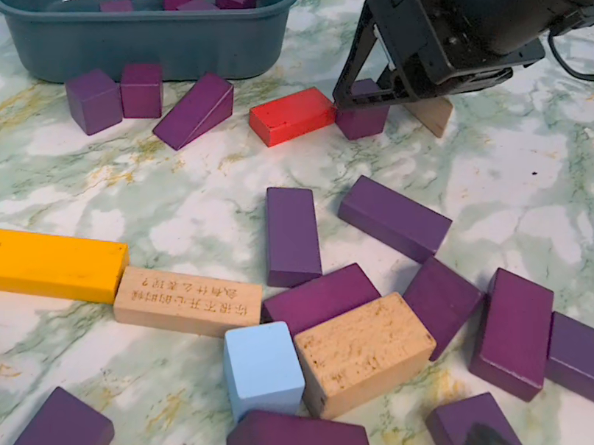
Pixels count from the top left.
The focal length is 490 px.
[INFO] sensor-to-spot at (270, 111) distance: 366 mm.
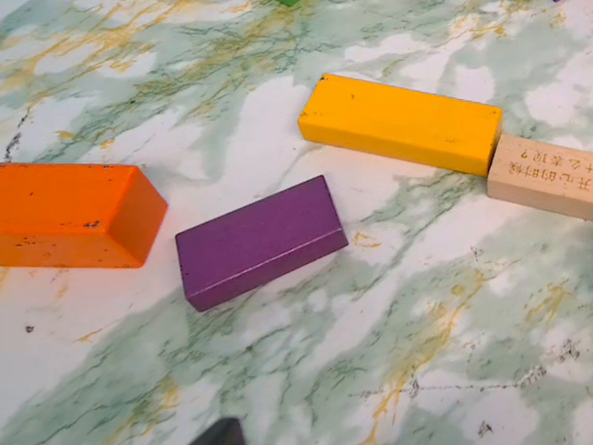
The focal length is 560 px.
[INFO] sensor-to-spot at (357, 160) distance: 274 mm.
